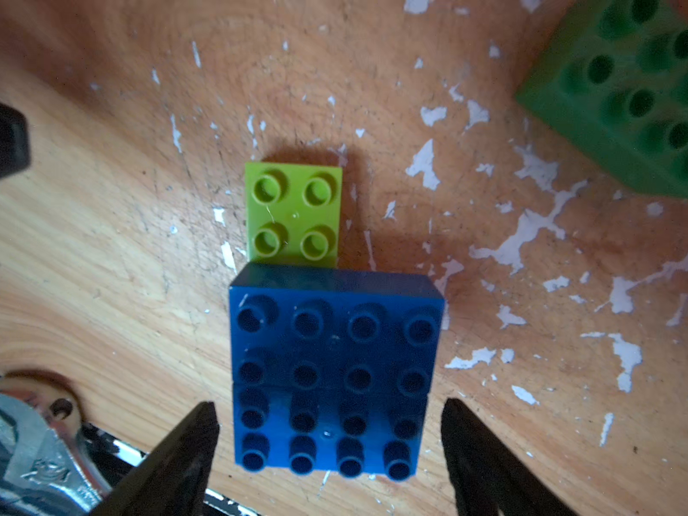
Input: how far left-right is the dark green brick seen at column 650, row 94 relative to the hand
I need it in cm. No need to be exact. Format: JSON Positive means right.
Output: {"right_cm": 9}
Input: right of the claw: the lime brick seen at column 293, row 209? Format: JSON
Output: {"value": false}
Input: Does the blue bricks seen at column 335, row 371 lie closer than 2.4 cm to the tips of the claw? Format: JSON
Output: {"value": true}
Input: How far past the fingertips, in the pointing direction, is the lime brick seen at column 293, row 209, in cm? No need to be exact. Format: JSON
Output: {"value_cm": 3}
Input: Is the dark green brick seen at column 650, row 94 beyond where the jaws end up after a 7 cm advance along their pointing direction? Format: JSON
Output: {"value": false}
